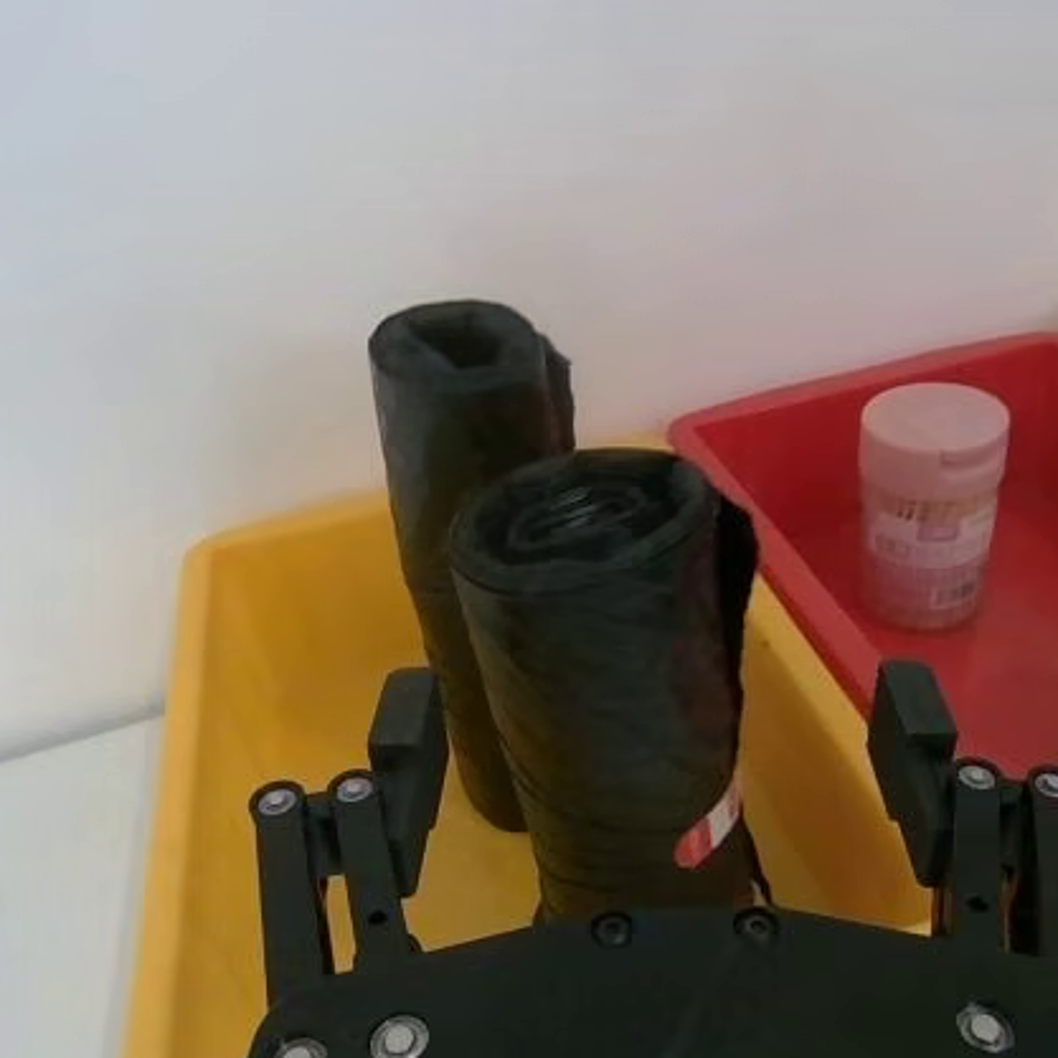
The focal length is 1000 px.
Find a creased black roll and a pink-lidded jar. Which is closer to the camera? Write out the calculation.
Creased black roll: pixel (600, 564), depth ≈ 16.2 cm
Pink-lidded jar: pixel (932, 445), depth ≈ 34.6 cm
Compare the depths: 16.2 < 34.6
Closer to the camera: creased black roll
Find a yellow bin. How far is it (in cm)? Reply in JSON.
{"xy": [295, 610], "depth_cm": 35.8}
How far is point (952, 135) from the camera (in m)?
0.401
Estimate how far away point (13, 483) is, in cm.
31.8
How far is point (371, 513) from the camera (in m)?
0.361
